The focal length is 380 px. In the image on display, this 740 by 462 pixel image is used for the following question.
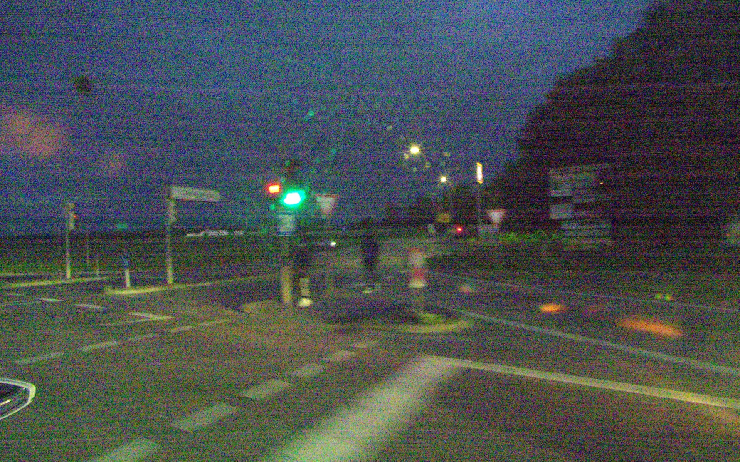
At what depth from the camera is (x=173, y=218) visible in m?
14.9

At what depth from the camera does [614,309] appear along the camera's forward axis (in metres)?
8.25

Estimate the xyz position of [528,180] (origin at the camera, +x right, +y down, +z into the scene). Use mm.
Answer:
(10034, -3493, 24009)

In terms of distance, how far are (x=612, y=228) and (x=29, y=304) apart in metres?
27.7

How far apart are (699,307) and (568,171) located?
1593cm

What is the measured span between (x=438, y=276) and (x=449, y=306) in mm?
7503

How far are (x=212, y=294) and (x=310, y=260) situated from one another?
192 inches

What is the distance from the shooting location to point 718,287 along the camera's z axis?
35.2ft

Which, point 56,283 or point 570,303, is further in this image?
point 56,283

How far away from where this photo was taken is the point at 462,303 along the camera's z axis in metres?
9.50

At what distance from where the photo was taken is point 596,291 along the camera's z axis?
10.8m

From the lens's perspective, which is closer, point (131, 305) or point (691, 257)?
point (131, 305)

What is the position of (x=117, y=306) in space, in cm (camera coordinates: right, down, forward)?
(-671, 175, 1006)

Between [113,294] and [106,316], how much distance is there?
472cm

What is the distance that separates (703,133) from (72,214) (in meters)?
30.7

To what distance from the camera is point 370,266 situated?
12.0 metres

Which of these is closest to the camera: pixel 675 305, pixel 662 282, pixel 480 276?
pixel 675 305

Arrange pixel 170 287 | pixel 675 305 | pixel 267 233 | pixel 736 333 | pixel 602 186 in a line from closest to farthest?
pixel 736 333 → pixel 675 305 → pixel 170 287 → pixel 602 186 → pixel 267 233

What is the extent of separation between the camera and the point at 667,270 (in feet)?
49.8

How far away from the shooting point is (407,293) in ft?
37.7

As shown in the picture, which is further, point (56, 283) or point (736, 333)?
point (56, 283)

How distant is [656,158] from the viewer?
1756cm

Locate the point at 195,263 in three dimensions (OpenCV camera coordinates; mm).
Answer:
(-13269, 1899, 28771)
